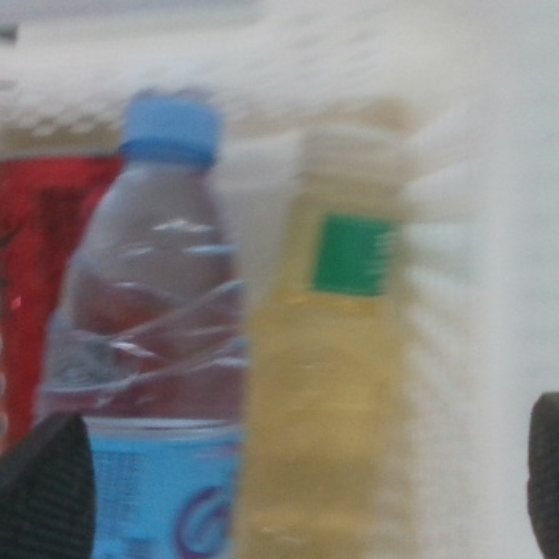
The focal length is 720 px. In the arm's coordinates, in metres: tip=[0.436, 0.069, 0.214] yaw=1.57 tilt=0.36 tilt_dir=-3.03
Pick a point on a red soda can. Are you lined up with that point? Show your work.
Red soda can: pixel (41, 266)
Where the gripper would land: (324, 342)
Error right in the picture ≈ -0.102 m
Error up in the picture ≈ 0.035 m
Picture right, in the arm's axes = (cos(yaw), sin(yaw)) = (cos(1.57), sin(1.57)) = (0.001, 1.000)
Picture up, in the arm's axes = (-sin(yaw), cos(yaw)) = (-1.000, 0.001)
Move = error right × picture right + error up × picture up = -0.102 × (0.001, 1.000) + 0.035 × (-1.000, 0.001) = (-0.035, -0.102) m
Goal = tip + move = (0.436, 0.069) + (-0.035, -0.102) = (0.401, -0.033) m
Length of the move = √((-0.035)² + (-0.102)²) = 0.108 m
Lined up (within 0.02 m)? 0.108 ≥ 0.02, so no
